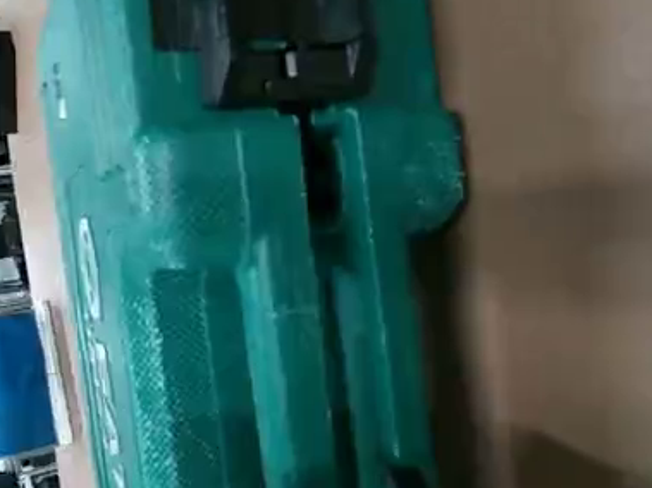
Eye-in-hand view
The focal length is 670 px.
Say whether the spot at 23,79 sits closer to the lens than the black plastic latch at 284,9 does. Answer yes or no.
No
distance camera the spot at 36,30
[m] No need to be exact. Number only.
0.79
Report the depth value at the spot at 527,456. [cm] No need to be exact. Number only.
18
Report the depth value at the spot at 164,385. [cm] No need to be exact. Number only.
16
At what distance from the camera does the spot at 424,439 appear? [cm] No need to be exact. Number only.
17
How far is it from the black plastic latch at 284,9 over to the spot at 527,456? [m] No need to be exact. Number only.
0.13
